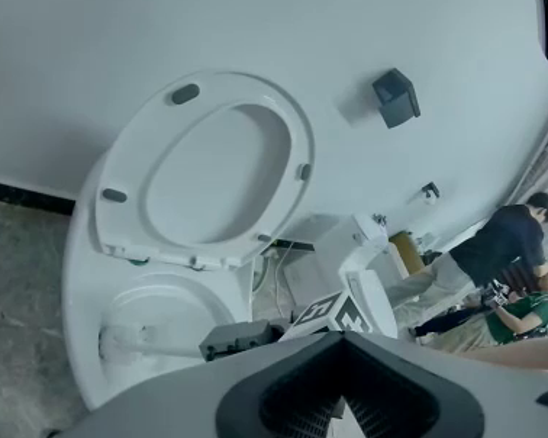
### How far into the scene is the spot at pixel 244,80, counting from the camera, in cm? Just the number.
30.6

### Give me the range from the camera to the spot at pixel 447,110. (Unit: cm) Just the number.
80.7

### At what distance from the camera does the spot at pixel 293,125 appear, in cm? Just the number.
38.1

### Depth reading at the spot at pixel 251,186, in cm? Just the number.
47.2

